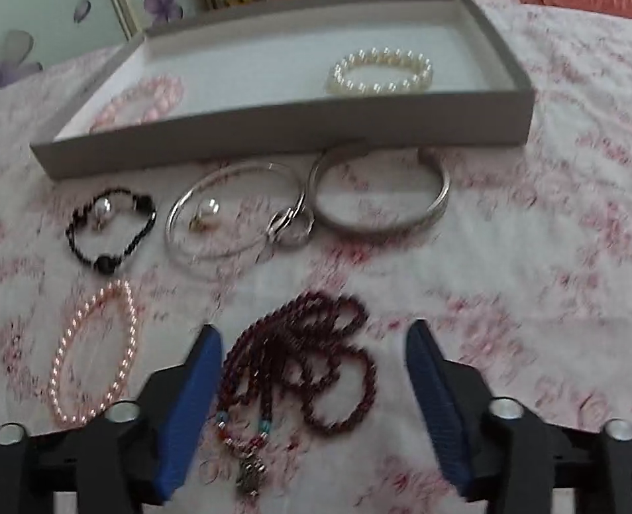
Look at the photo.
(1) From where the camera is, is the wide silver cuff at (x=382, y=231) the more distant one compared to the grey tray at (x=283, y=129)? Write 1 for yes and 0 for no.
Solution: 0
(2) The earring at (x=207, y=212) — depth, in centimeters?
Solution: 19.3 cm
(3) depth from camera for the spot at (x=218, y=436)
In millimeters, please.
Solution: 132 mm
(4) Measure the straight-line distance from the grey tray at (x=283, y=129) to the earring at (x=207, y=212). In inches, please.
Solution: 2.3 in
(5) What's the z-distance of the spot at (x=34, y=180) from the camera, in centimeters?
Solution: 27.0 cm
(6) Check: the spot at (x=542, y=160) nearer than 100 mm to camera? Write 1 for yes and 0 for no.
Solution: 0
